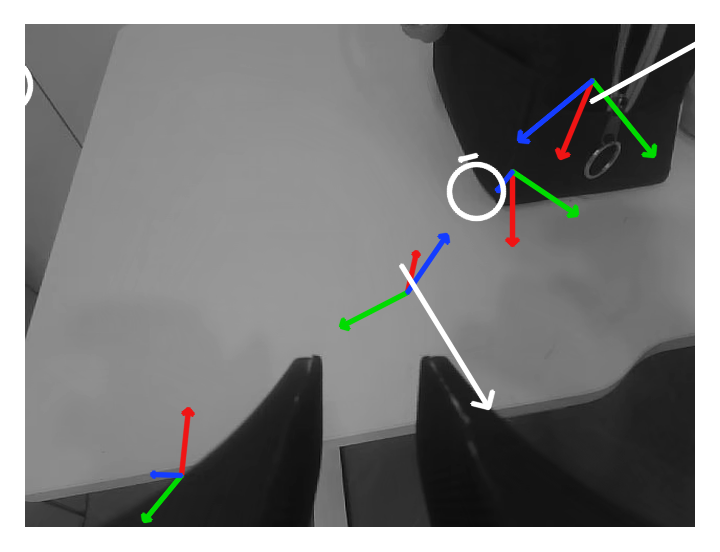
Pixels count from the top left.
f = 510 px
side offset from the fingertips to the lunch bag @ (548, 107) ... Right: 11.9 centimetres
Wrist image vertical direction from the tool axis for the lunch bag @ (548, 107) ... Up
